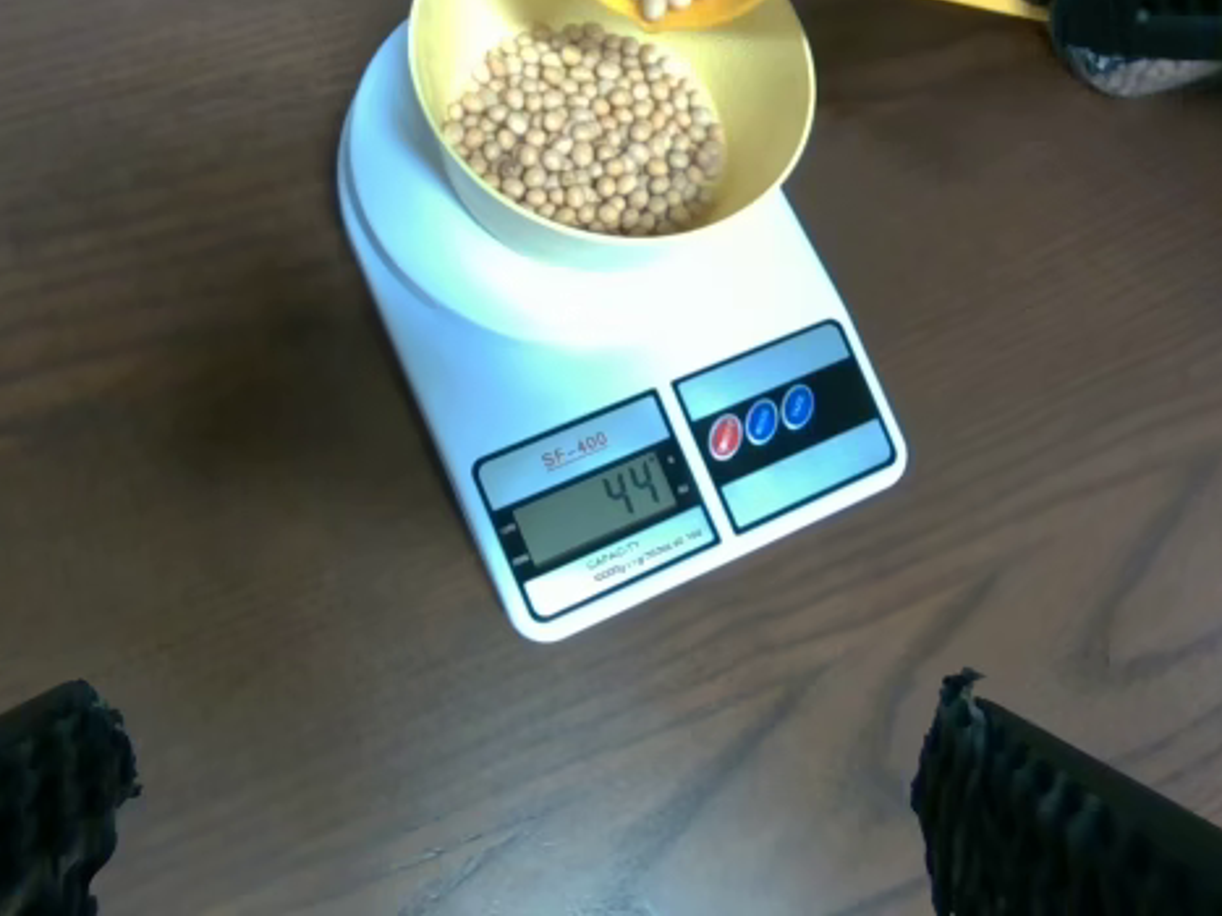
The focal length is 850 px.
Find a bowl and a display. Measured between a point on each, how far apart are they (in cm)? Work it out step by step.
Bowl: at (747, 56), depth: about 27.1 cm
Display: at (624, 495), depth: about 27.8 cm
Gap across the image: about 14.6 cm
Depth gap = 27.8 - 27.1 = 0.7 cm
Total distance = sqrt(gap across the image^2 + depth gap^2) = sqrt(14.6^2 + 0.7^2) = 14.6 cm
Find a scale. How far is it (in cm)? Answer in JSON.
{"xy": [655, 404], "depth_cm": 28.2}
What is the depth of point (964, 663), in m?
0.296
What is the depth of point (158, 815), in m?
0.252
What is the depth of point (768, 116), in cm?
26.4
